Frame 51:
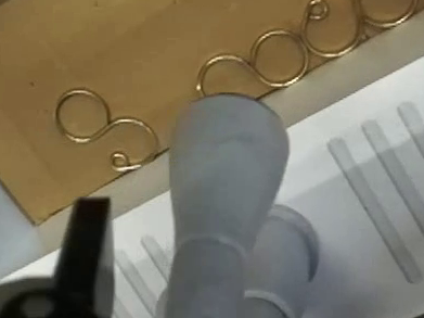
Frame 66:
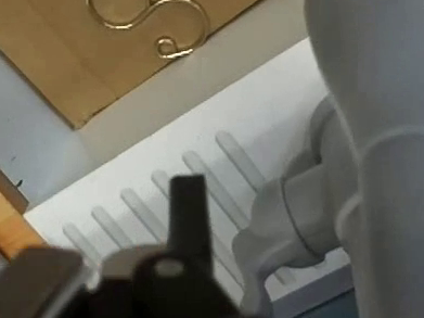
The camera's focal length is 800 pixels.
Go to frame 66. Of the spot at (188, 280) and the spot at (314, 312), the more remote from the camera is the spot at (314, 312).
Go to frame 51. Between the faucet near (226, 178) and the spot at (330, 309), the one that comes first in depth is the faucet near (226, 178).
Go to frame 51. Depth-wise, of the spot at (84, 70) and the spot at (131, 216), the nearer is the spot at (131, 216).
